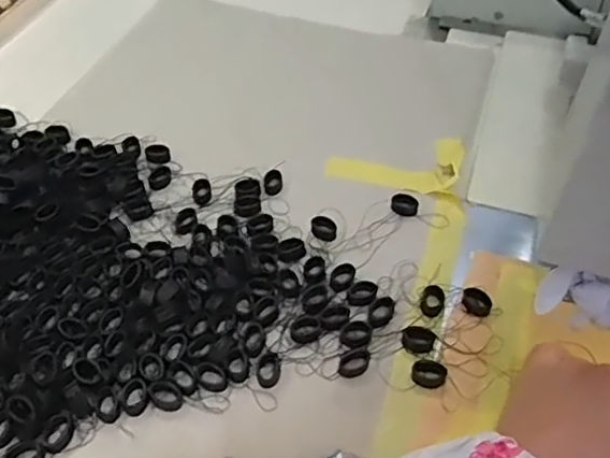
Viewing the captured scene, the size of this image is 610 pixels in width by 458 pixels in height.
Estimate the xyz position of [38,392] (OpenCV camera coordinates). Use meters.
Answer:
(-0.159, 0.097, 0.390)

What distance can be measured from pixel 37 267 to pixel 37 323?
0.164 feet

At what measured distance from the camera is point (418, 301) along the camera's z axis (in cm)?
44.2

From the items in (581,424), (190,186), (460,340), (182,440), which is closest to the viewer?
(581,424)

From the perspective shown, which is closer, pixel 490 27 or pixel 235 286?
pixel 235 286

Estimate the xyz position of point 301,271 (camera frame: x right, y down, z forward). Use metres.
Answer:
(-0.003, 0.030, 0.457)

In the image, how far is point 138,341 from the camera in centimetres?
42.2

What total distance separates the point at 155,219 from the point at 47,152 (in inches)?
4.68

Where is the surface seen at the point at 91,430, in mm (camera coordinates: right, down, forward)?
(-126, 119, 387)

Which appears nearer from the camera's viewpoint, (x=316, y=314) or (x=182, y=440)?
(x=182, y=440)

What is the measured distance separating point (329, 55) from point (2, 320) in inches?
16.20

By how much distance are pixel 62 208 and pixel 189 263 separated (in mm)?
109

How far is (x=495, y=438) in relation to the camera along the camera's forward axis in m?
0.34

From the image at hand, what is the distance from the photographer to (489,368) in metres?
0.41

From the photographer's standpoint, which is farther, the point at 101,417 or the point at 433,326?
the point at 433,326

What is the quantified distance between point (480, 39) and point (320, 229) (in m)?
0.32

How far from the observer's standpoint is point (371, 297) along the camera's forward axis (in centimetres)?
44.0

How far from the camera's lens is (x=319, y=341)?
42.3 cm

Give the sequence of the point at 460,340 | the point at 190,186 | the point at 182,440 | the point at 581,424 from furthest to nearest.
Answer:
the point at 190,186 → the point at 460,340 → the point at 182,440 → the point at 581,424

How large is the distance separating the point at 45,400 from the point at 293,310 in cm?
16.1

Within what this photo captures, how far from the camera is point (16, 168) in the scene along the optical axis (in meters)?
0.50

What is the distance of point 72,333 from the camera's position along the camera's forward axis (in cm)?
42.5

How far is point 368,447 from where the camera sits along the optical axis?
381 mm
